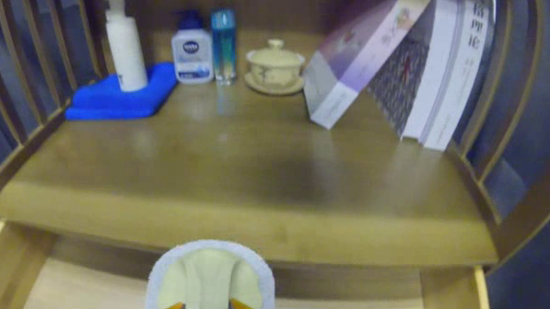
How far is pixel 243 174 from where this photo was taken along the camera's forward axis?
10.95 inches

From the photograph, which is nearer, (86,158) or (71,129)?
(86,158)

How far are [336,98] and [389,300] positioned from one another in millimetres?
277

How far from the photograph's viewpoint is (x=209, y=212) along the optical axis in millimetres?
234

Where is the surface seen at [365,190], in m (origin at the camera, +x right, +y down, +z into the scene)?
(0.088, 0.037, 0.274)

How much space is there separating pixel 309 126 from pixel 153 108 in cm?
20.0

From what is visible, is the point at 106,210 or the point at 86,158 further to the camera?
the point at 86,158

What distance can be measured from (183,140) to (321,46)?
10.87 inches

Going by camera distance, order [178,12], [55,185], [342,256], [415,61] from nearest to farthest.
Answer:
[342,256], [55,185], [415,61], [178,12]

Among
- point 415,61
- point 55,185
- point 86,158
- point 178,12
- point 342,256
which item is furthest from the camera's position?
point 178,12

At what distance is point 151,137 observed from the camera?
12.53 inches

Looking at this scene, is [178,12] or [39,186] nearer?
[39,186]

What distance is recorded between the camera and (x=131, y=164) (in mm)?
276

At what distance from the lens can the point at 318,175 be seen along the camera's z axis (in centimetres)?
28.6

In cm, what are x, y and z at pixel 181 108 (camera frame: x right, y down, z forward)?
(-12.2, -7.2, 37.7)

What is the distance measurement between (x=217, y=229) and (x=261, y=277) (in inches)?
2.86

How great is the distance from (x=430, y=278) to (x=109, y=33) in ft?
1.826

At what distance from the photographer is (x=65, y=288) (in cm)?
24.8

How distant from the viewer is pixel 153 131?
32.8 cm

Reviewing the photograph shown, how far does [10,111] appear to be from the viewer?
22.9 cm

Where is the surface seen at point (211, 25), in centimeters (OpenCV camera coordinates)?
(-8.1, -22.3, 39.4)

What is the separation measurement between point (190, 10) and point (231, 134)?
0.229m

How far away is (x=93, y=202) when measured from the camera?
0.228 meters
